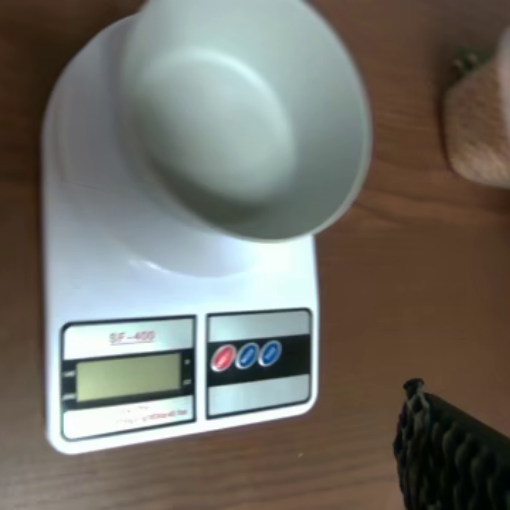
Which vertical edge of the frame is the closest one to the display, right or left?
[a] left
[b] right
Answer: a
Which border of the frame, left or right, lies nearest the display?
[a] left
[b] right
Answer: a
